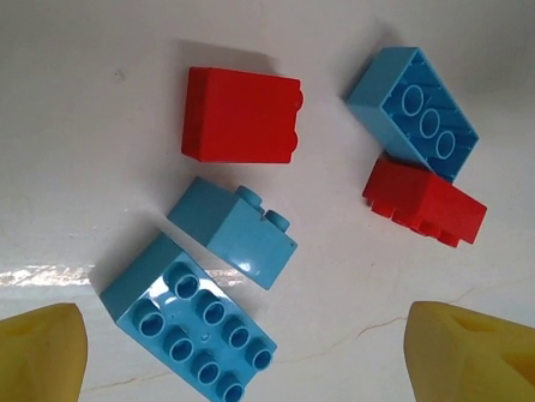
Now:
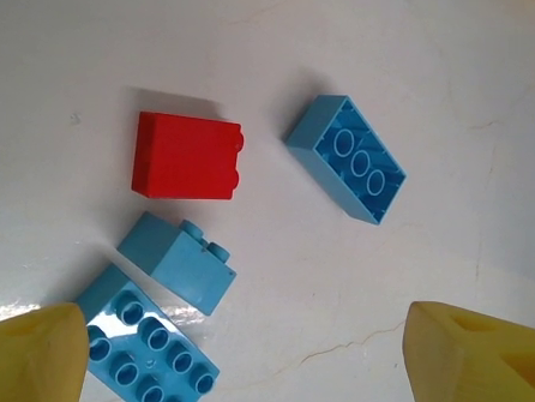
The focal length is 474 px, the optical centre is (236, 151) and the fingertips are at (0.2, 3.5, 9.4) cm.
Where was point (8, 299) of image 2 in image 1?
[56, 270]
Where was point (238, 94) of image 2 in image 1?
[295, 46]
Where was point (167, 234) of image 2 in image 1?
[222, 202]
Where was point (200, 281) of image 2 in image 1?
[259, 252]
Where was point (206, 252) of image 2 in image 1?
[265, 221]
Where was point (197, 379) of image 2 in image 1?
[254, 355]
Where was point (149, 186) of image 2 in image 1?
[201, 149]
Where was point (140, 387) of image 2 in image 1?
[196, 362]
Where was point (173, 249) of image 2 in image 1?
[230, 217]
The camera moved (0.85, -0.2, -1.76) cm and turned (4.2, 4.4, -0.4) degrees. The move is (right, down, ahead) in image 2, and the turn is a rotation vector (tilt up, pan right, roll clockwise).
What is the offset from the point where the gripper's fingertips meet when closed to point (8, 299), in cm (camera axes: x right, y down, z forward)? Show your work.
Match in image 1: (56, 270)
Lens distortion: small
Without the rotation = (56, 270) rotated by (-4.2, -4.4, 0.4) degrees = (7, 311)
Shift in y = 311 - 299 = 12 px
Pixels from centre = 311 - 151 = 160 px
Depth = (focal length × move down - pixels from centre × move ahead) / shift = (474 × (-0.2) - 160 × (-1.76)) / 12 = (-94.8 - (-281.6)) / 12 = 186.8 / 12 = 15.6 cm
Right of the camera = (x - centre x) × depth / focal length = (8 - 236) × 15.6 / 474 = -7.5 cm
Down from the camera = (y - centre y) × depth / focal length = (299 - 151) × 15.6 / 474 = 4.9 cm
Offset = (right, down, depth) - fingertips = (-7.5, 4.9, 15.6) - (0.2, 3.5, 9.4) = (-7.7, 1.4, 6.2) cm
Is that point where the fingertips would close? no
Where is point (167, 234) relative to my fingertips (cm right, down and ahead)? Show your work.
Match in image 1: (222, 202)
Lens distortion: small
Without the rotation = (222, 202) rotated by (-4.2, -4.4, 0.4) degrees = (185, 238)
Shift in x = 185 - 167 = 18 px
Pixels from centre = 185 - 236 = -51 px
Depth = (focal length × move right - pixels from centre × move ahead) / shift = (474 × 0.85 - (-51) × (-1.76)) / 18 = (402.9 - 89.76) / 18 = 313.14 / 18 = 17.4 cm
Right of the camera = (x - centre x) × depth / focal length = (167 - 236) × 17.4 / 474 = -2.5 cm
Down from the camera = (y - centre y) × depth / focal length = (234 - 151) × 17.4 / 474 = 3.0 cm
Offset = (right, down, depth) - fingertips = (-2.5, 3.0, 17.4) - (0.2, 3.5, 9.4) = (-2.7, -0.5, 8.0) cm
Is that point where the fingertips would close? no
